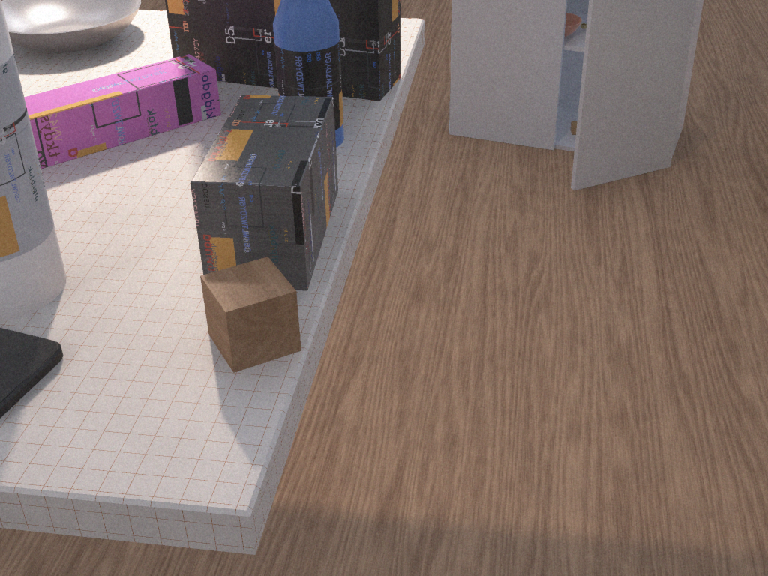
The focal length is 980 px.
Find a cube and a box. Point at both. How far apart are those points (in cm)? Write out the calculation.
Cube: at (251, 313), depth ≈ 53.0 cm
Box: at (121, 108), depth ≈ 77.8 cm
Difference in the image plane ≈ 20.7 cm
Depth difference = 77.8 - 53.0 = 24.8 cm
Distance = √(difference in the image plane² + depth difference²) = √(20.7² + 24.8²) = 32.3 cm
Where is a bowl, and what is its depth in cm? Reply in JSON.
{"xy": [67, 20], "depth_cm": 103.5}
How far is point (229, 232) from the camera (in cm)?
59.2
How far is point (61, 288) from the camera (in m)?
0.62
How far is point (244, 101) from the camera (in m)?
0.67
